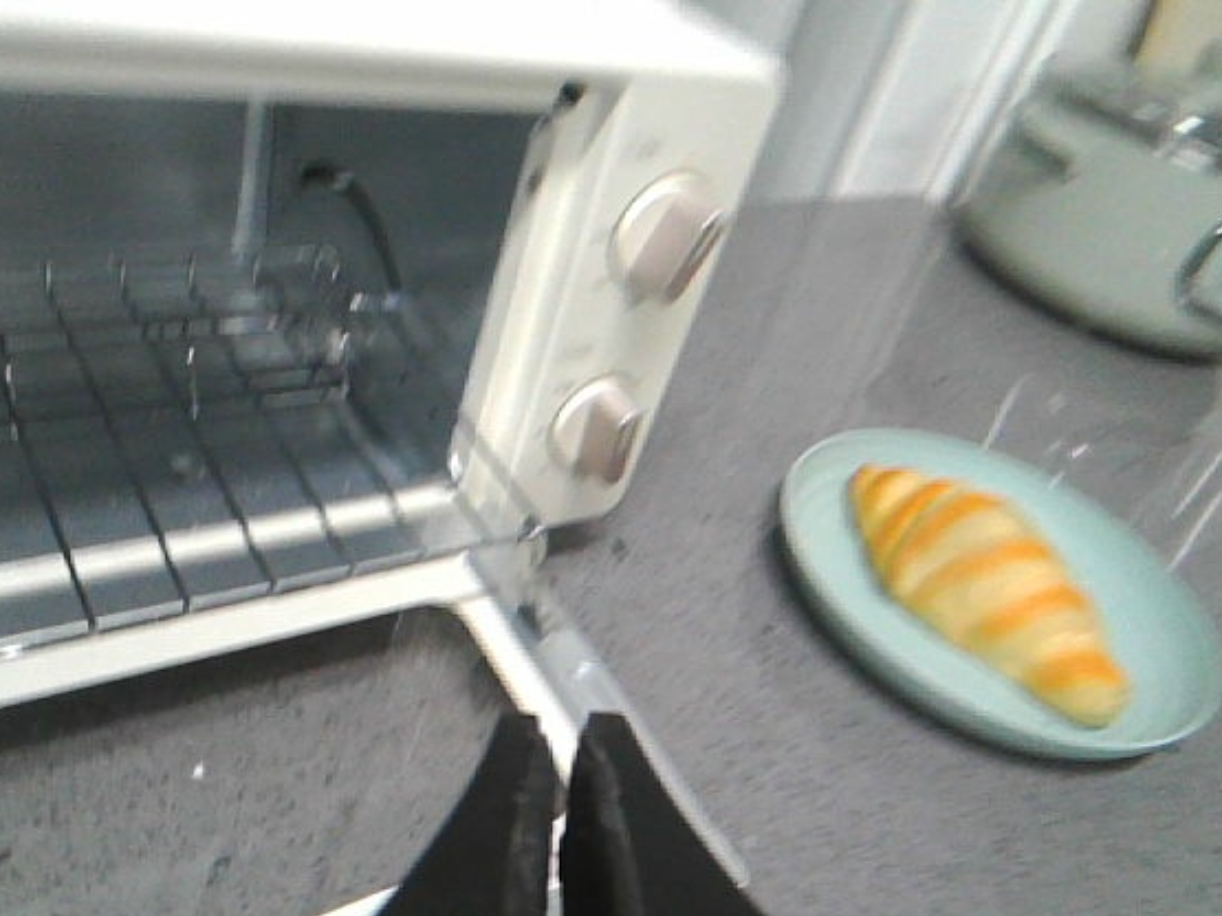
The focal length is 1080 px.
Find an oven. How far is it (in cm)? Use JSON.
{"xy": [274, 309], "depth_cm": 47.0}
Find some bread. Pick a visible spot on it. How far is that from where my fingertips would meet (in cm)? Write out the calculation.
Where the fingertips would meet: at (563, 792), depth ≈ 11.6 cm
Bread: at (958, 560), depth ≈ 46.6 cm
Ahead = object depth - fingertip depth = 46.6 - 11.6 = 35.0 cm
Right of the fingertips ≈ 16.8 cm
Down from the fingertips ≈ -0.1 cm
Straight-line distance = √(ahead² + right² + down²) = √(35.0² + 16.8² + (-0.1)²) = 38.8 cm
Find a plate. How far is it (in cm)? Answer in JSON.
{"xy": [1165, 639], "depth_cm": 51.4}
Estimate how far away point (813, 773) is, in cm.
39.6
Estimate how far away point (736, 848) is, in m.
0.361
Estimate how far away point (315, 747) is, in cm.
34.5
